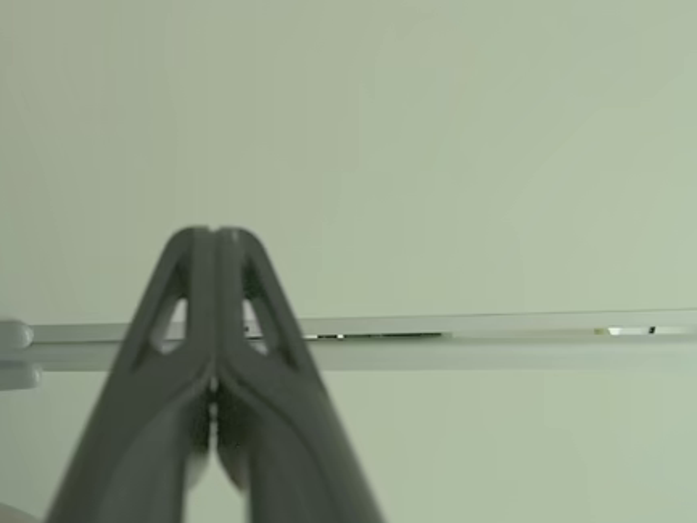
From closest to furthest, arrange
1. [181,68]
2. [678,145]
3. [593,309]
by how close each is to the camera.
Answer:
[181,68], [678,145], [593,309]

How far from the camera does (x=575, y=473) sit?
113.8cm

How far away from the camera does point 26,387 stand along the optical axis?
3.036ft

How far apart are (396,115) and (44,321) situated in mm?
467

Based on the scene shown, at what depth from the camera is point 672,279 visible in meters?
0.950

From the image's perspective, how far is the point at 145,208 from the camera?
2.664 ft

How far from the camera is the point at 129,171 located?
782mm

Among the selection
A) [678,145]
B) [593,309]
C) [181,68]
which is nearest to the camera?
[181,68]

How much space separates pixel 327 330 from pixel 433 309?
0.401 feet

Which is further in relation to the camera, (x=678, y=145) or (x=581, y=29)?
(x=678, y=145)

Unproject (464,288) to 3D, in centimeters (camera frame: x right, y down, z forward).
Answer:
(12.5, 2.9, 92.7)

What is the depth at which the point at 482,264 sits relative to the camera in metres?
0.909

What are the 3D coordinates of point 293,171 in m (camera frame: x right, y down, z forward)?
(-0.055, -0.092, 0.807)

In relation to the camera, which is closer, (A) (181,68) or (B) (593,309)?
(A) (181,68)

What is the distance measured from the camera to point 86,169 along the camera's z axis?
77.6 cm

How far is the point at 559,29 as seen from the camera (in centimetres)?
74.8

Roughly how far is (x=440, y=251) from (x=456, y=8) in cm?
27.3

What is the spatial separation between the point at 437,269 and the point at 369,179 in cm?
14.3

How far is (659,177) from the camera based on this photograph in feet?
2.824

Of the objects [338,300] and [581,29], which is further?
[338,300]

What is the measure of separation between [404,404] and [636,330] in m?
0.279

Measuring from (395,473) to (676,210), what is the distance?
48.3 centimetres

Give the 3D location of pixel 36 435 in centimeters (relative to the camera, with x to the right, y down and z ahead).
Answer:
(-40.6, 23.1, 99.8)
